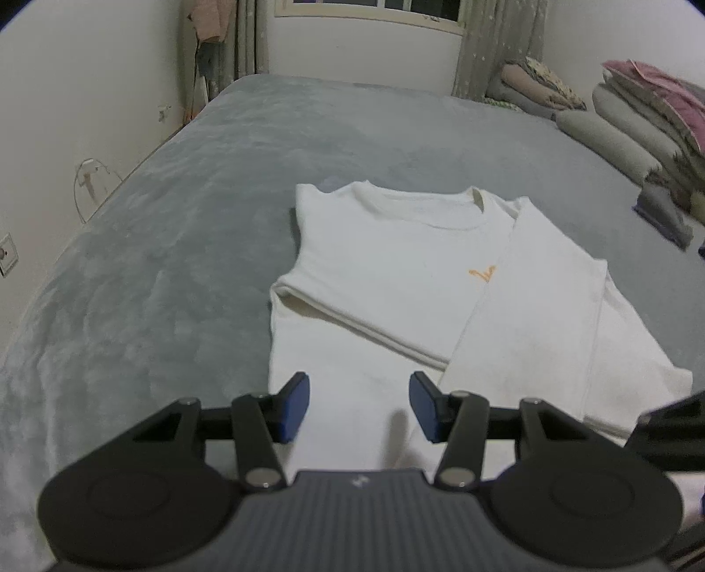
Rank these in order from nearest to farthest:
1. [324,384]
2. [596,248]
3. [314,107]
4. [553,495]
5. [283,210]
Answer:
[553,495]
[324,384]
[283,210]
[596,248]
[314,107]

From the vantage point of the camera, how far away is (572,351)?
206 millimetres

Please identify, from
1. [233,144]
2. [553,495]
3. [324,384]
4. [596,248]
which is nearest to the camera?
[553,495]

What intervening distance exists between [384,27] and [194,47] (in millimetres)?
1309

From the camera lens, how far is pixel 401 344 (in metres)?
0.206

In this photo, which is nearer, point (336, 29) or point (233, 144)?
point (233, 144)

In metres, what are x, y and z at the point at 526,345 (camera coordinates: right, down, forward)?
(0.126, 0.042, 0.211)

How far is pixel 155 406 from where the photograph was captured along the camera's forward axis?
0.151 m

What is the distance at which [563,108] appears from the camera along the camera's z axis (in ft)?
4.954

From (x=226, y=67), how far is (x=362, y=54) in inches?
37.44

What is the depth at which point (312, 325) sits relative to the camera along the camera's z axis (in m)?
0.212

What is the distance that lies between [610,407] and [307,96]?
0.998 meters

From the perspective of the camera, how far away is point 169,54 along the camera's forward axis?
142.9 centimetres

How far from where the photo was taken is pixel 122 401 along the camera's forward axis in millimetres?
147

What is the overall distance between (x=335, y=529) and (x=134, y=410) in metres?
0.161

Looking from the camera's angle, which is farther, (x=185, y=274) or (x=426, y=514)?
(x=185, y=274)

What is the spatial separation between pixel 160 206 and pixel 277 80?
1026mm

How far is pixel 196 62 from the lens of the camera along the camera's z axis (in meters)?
1.604

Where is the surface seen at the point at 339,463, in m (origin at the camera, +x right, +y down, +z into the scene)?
(-0.007, 0.087, 0.145)

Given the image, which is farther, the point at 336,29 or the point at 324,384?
the point at 336,29

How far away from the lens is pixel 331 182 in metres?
0.384

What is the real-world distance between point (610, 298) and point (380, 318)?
25.6 cm

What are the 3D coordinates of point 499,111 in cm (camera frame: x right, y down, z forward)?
(60.5, -73.6, 113.3)
